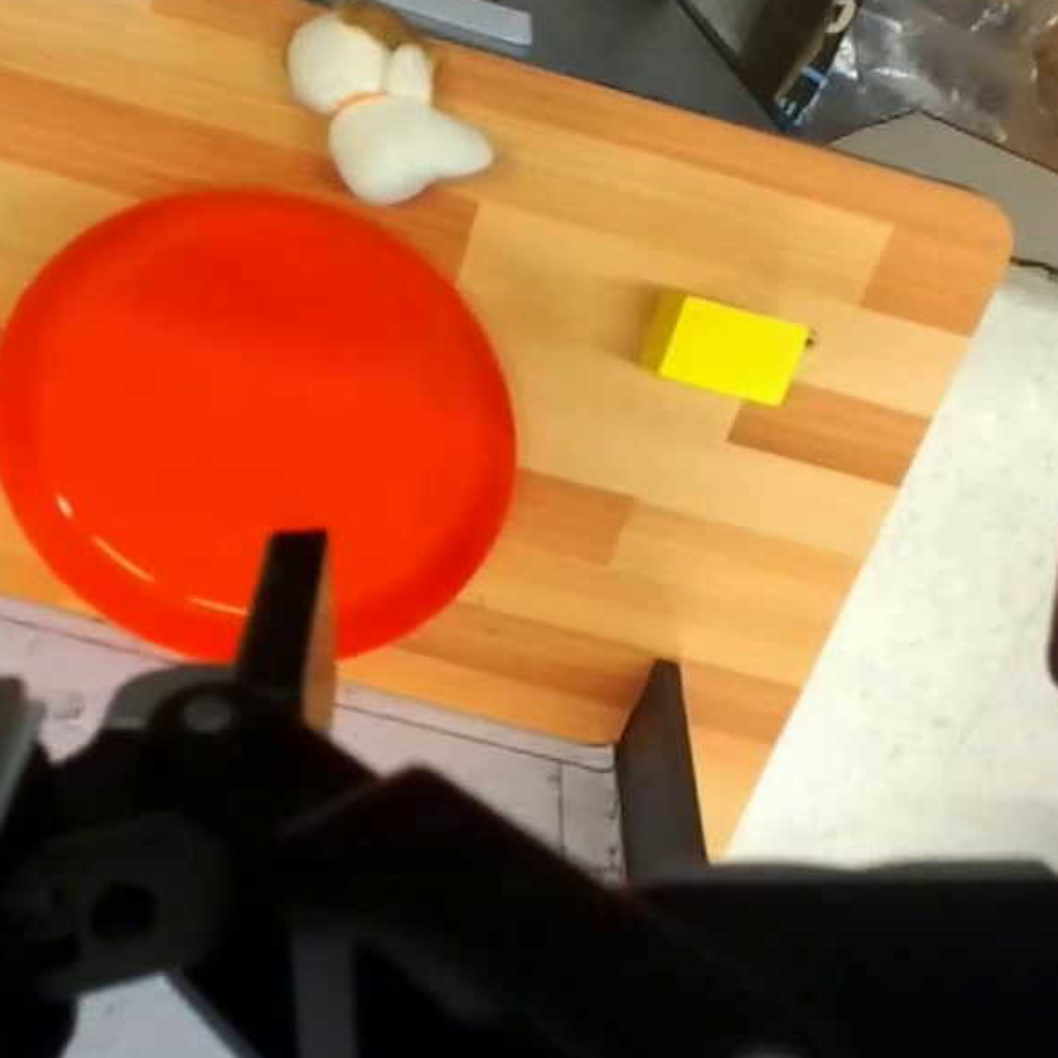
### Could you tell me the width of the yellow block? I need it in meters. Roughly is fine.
0.03

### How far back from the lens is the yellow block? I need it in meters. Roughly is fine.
0.44

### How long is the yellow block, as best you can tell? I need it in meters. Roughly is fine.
0.05

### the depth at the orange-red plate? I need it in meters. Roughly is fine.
0.48

